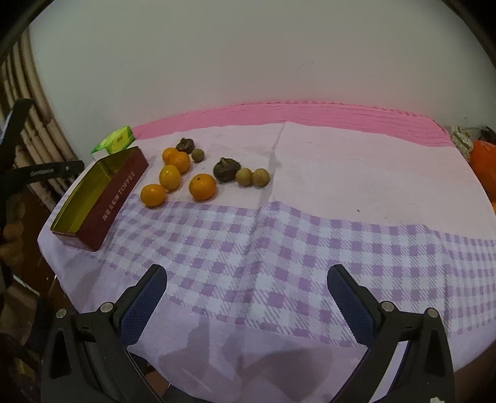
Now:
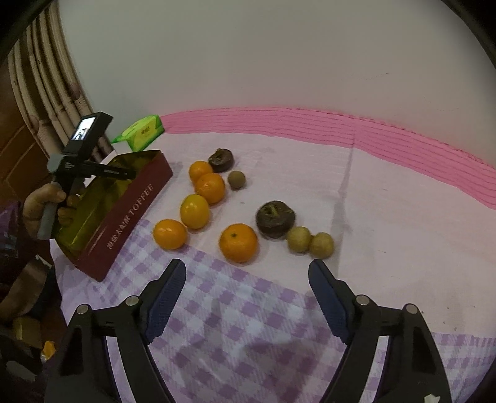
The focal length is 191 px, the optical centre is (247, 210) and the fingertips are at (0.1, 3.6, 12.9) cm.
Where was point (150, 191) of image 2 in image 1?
[133, 176]
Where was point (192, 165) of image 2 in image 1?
[164, 151]
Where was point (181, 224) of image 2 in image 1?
[161, 186]
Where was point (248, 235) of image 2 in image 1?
[208, 178]
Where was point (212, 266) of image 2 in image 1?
[186, 206]
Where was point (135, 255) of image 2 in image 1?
[127, 215]
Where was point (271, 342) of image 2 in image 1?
[234, 242]
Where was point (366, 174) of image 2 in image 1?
[295, 135]
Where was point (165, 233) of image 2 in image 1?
[149, 192]
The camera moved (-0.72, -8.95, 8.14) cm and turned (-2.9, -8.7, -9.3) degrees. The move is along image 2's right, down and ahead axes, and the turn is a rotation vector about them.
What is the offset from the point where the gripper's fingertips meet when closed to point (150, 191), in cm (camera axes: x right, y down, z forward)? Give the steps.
Match in image 1: (133, 176)
Lens distortion: too large to triangulate
Depth by eye ≈ 28.5 cm
Right of the camera ≈ -16.0 cm
Down from the camera ≈ -3.2 cm
Offset = (right, down, depth) - fingertips = (-16.0, -3.2, 28.5) - (0.1, 3.6, 12.9) = (-16.1, -6.8, 15.6) cm
Between the fingers? no
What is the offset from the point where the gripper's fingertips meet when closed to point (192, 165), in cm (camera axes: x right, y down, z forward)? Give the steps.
Match in image 1: (164, 151)
Lens distortion: too large to triangulate
Depth by eye ≈ 27.6 cm
Right of the camera ≈ -8.3 cm
Down from the camera ≈ -6.8 cm
Offset = (right, down, depth) - fingertips = (-8.3, -6.8, 27.6) - (0.1, 3.6, 12.9) = (-8.4, -10.4, 14.7) cm
Between the fingers? no
